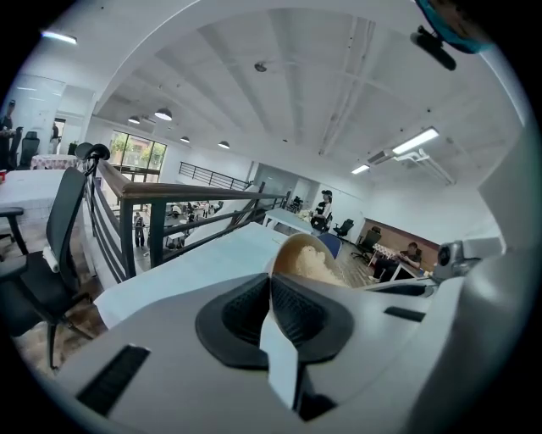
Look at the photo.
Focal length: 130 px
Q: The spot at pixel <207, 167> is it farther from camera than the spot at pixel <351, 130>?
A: Yes.
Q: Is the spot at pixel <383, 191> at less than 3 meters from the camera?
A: No.
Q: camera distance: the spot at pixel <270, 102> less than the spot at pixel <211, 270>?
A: No.
